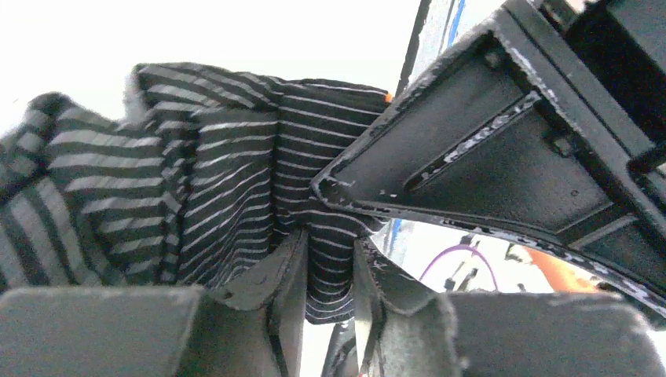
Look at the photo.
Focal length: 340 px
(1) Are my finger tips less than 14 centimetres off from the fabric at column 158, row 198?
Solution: yep
